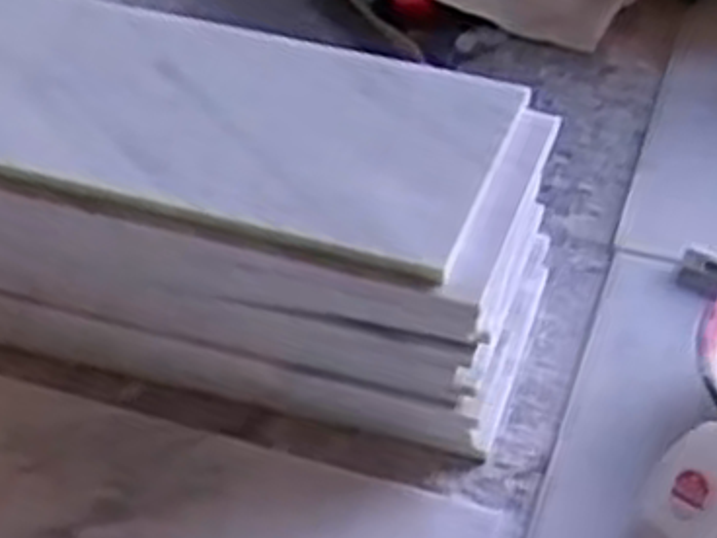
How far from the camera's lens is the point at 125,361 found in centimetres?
82.9

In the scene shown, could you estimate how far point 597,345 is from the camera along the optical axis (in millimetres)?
841

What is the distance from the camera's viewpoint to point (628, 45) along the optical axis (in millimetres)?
1034

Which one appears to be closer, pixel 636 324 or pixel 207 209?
pixel 207 209

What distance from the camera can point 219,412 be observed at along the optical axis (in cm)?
83.0

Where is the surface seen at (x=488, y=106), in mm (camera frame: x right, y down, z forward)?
(70, -87, 741)

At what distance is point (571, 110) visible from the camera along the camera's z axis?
3.268 feet

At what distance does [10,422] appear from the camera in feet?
2.631

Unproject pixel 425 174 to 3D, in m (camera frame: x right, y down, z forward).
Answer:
(0.034, -0.048, 0.702)

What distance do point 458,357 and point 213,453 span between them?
16.1cm

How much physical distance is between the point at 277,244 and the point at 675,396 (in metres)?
0.280

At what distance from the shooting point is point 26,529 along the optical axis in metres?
0.768

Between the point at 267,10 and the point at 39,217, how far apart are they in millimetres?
417

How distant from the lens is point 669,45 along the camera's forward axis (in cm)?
103.9

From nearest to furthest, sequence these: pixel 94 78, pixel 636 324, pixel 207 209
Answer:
pixel 207 209
pixel 94 78
pixel 636 324

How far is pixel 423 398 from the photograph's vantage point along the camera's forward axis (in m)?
0.753

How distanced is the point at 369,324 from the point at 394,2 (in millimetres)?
434

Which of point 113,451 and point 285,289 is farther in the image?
point 113,451

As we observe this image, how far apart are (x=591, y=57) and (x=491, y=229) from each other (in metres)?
0.387

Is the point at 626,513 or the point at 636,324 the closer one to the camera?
the point at 626,513

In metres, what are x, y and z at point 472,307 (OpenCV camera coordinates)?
(0.054, 0.018, 0.664)

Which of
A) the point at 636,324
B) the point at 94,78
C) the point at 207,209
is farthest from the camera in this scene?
the point at 636,324

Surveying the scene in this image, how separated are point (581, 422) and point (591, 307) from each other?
0.091 m
